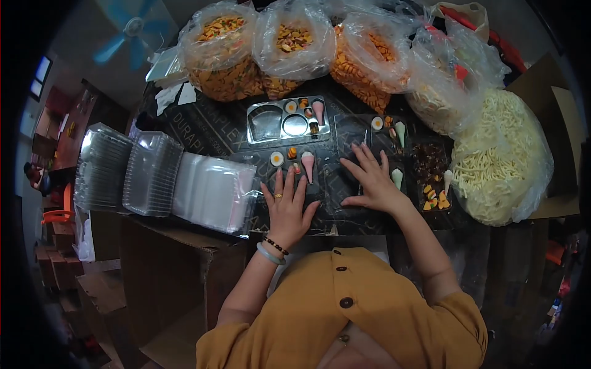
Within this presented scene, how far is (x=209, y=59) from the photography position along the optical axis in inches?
12.21

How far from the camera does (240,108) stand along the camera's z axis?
0.460m

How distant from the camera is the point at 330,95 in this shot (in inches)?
18.35

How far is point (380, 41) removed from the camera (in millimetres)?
410

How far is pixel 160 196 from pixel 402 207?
1.795 feet

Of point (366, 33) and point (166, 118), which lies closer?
point (366, 33)

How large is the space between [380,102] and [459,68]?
270 millimetres

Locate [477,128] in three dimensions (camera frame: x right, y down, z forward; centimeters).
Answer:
(47.7, -15.5, 34.2)

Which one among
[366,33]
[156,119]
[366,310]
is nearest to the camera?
[366,310]

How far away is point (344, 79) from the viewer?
410 mm

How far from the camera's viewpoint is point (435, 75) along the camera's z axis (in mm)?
277

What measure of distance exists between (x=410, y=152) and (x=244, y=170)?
417mm

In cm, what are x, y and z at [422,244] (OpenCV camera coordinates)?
(23.6, 12.1, 31.3)

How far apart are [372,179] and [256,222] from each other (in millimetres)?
266

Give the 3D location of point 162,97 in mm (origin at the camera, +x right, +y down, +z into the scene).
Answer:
(-503, -308, 473)

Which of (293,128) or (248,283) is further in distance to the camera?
(293,128)

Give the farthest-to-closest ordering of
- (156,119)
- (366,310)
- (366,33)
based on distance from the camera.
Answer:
(156,119)
(366,33)
(366,310)

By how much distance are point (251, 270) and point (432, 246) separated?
0.371 meters

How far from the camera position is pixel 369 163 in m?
0.380

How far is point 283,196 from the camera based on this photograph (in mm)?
378

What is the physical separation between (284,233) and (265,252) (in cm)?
5.5

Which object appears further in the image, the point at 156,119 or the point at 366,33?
the point at 156,119

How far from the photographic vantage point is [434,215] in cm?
41.0
